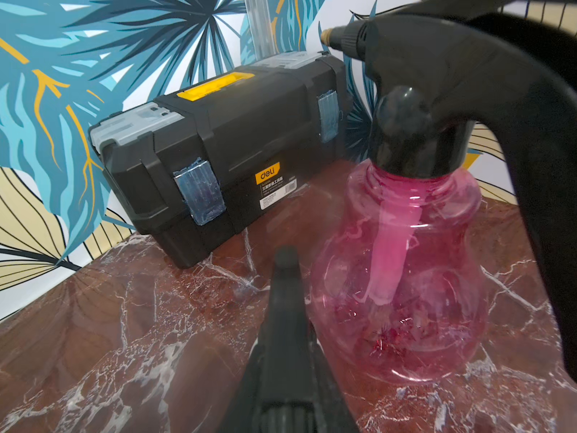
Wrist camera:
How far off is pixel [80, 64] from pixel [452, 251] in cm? Approx. 51.9cm.
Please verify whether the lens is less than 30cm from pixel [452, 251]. Yep.
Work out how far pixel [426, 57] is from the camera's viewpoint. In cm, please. Approx. 10.4cm.
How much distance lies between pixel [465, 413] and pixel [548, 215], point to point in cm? Approx. 20.8cm.
